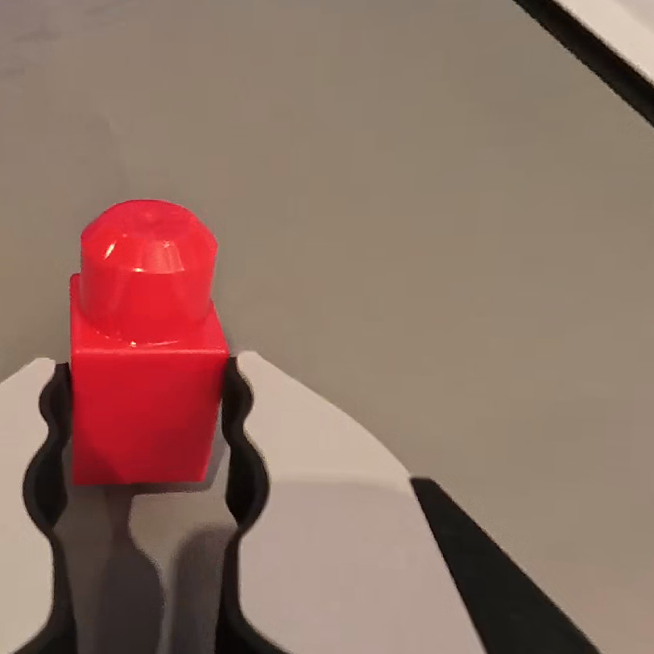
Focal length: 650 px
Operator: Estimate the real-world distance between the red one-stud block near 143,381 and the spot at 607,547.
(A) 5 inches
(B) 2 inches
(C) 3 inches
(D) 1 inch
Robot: A
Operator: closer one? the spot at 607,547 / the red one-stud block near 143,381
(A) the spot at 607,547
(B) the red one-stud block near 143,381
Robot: B
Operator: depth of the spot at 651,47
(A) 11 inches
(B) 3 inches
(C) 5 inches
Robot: A
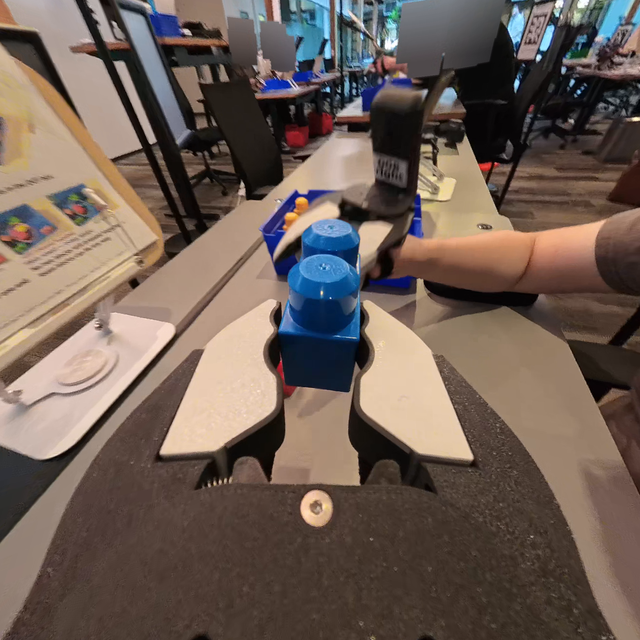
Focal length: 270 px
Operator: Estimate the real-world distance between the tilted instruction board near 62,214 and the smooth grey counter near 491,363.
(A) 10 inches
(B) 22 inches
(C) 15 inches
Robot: B
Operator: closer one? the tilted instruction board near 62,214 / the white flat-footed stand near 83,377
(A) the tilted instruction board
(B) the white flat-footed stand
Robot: A
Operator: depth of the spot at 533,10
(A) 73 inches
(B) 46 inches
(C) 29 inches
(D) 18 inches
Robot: A
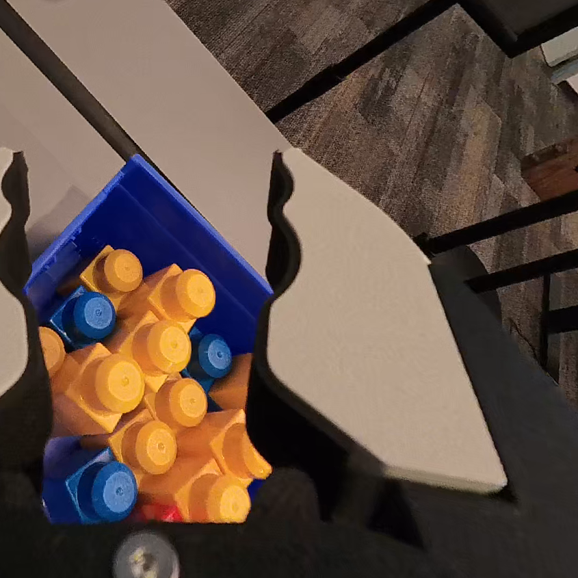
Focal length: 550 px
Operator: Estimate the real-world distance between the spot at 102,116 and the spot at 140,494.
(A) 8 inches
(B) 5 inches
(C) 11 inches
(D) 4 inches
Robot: C
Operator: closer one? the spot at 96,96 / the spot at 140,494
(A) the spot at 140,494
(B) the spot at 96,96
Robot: A
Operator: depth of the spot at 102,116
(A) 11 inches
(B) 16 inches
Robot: B
